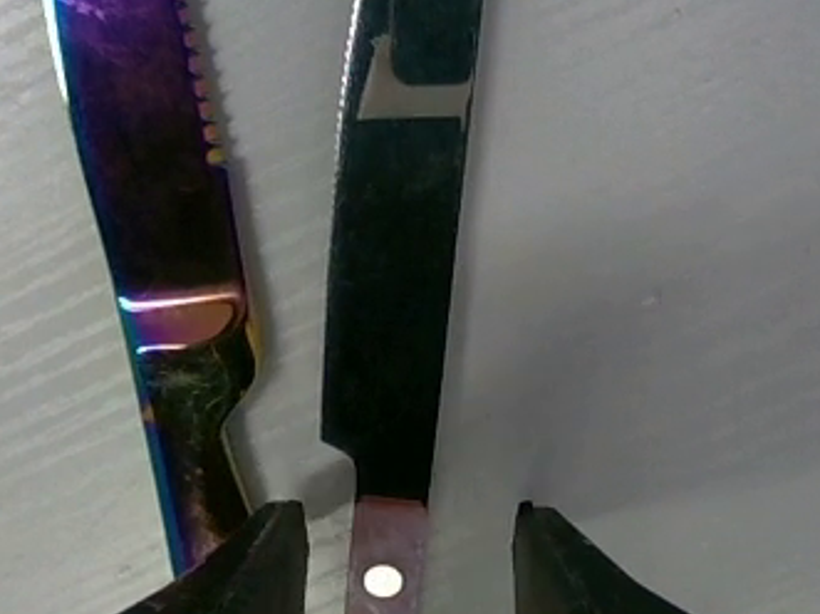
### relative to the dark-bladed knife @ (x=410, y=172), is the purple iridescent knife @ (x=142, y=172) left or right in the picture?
left

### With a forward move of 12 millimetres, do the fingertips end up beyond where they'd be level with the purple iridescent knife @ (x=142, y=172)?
No.

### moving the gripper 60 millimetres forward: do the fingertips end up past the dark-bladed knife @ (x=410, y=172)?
Yes.

